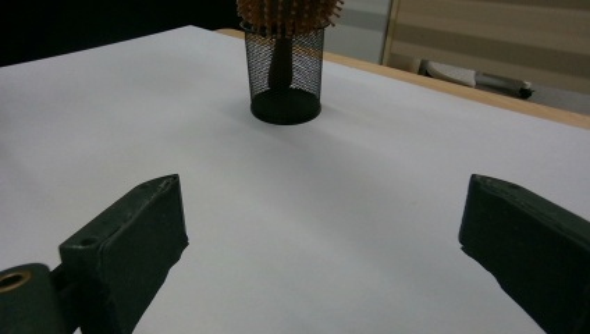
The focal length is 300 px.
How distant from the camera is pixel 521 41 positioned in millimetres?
1124

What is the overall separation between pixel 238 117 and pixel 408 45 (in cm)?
130.7

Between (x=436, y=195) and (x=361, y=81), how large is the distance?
0.232 meters

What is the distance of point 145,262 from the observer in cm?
7.0

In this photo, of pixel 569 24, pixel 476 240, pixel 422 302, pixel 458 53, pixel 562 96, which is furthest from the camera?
pixel 562 96

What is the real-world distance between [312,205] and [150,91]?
290 millimetres

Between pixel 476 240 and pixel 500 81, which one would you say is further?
pixel 500 81

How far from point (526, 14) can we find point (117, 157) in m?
1.381

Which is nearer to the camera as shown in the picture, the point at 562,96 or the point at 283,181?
the point at 283,181

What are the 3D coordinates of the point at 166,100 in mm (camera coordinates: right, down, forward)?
(-160, -82, 376)

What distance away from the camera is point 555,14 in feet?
3.366

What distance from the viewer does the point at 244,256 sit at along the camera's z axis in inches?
7.78

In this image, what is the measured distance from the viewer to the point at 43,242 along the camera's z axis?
205 millimetres

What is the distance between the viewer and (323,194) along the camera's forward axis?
0.803ft

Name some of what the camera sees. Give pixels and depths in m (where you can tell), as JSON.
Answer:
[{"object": "hairbrush", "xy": [290, 14], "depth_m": 0.225}, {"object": "mesh cup", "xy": [285, 68]}]

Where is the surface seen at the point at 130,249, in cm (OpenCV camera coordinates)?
(-3.5, 1.8, 6.4)

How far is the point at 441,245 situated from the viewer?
205 millimetres

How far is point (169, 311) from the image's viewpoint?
0.169 metres
